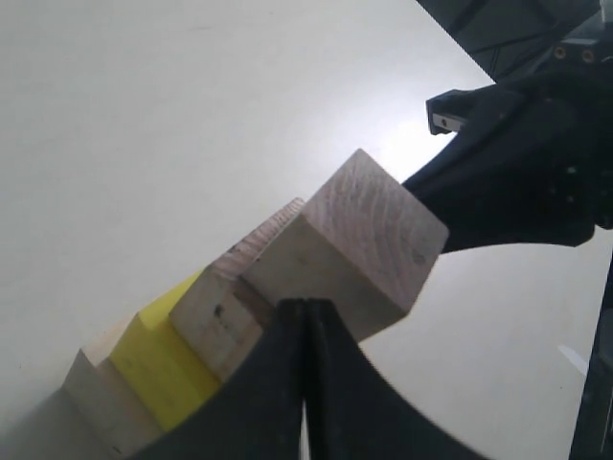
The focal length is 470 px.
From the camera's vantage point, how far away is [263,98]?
0.486 meters

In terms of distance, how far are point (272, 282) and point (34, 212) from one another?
0.245 meters

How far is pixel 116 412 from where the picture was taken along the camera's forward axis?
0.225 m

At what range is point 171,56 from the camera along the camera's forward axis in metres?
0.450

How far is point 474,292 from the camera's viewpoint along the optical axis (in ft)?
1.632

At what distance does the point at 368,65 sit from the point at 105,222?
1.358 ft

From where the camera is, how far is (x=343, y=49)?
2.002 ft

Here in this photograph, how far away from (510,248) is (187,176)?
399 millimetres

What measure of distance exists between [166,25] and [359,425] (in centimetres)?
47.5

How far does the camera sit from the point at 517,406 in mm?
445

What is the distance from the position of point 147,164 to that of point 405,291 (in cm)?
30.1

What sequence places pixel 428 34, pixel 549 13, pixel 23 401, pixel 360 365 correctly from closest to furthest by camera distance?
pixel 360 365, pixel 23 401, pixel 428 34, pixel 549 13

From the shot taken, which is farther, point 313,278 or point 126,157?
point 126,157

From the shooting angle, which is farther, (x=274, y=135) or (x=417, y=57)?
(x=417, y=57)

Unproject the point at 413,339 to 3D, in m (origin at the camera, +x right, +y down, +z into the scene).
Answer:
(0.097, 0.117, 0.423)

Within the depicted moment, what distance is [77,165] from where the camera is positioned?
13.61 inches

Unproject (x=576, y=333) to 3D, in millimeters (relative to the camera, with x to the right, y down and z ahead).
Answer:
(313, 145, 549)

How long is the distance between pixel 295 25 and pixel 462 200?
1.557 ft

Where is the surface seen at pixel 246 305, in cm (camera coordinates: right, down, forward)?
(-1.8, 2.9, 14.3)

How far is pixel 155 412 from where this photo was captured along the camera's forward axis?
20.9cm

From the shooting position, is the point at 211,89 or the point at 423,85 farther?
the point at 423,85

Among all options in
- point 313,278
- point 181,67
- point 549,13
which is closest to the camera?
point 313,278

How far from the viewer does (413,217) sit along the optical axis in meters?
0.138
